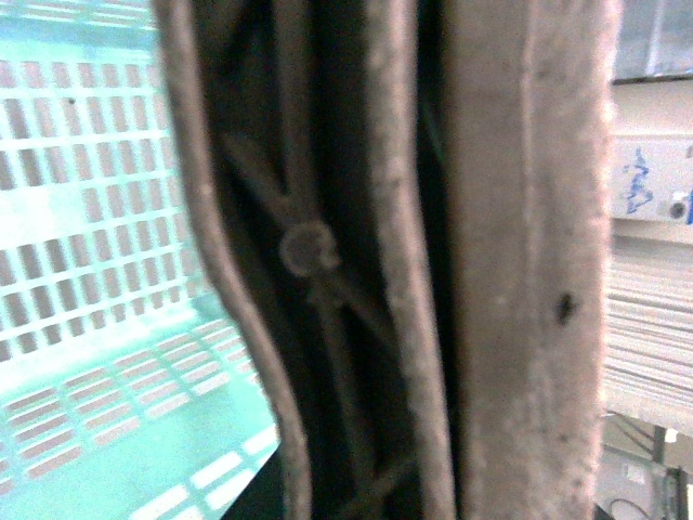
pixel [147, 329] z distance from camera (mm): 309
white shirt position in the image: no white shirt visible
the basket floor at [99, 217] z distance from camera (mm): 272
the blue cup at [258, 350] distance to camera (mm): not in frame
